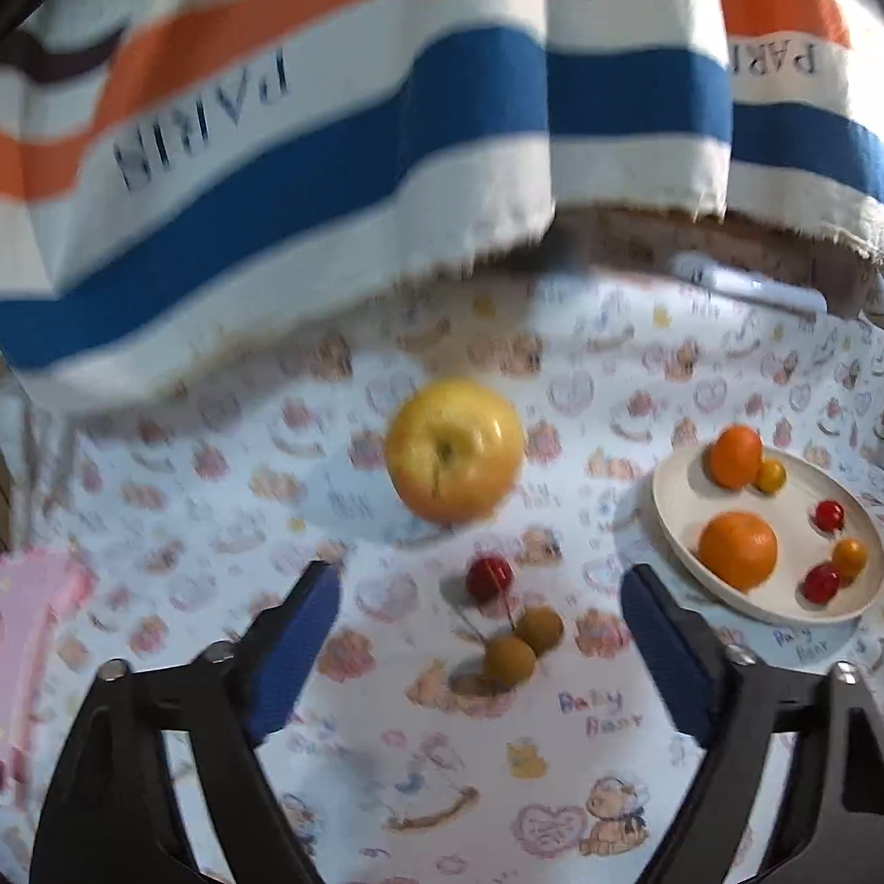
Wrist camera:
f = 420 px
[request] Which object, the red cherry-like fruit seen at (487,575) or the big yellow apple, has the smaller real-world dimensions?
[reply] the red cherry-like fruit
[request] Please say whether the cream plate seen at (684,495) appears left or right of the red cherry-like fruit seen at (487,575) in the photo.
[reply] right
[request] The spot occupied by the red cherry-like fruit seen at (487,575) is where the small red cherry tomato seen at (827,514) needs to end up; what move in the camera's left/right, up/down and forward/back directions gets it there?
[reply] left by 265 mm, down by 18 mm, back by 20 mm
